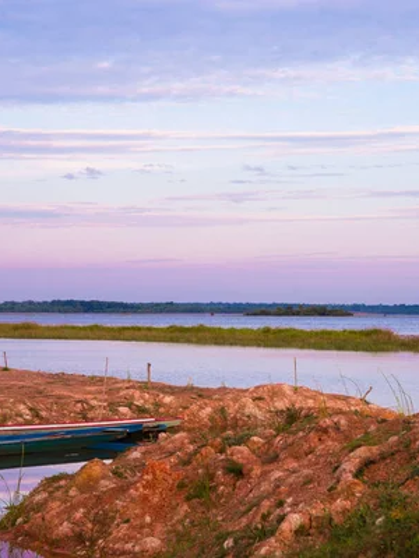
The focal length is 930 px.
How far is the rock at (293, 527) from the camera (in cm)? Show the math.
Endpoints: (276, 537), (304, 513)
Actual size ~ 32.3 cm
Size in pixels = sqrt((304 - 276)**2 + (537 - 513)**2) = 37 px
Distance from the camera = focal length * actual size / size in pixels = 930 * 32.3 / 37 = 811.9 cm
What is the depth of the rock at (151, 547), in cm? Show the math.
Endpoints: (135, 547), (163, 547)
Actual size ~ 29.9 cm
Size in pixels = 163 - 135 = 28 px
Distance from the camera = focal length * actual size / size in pixels = 930 * 29.9 / 28 = 993.1 cm
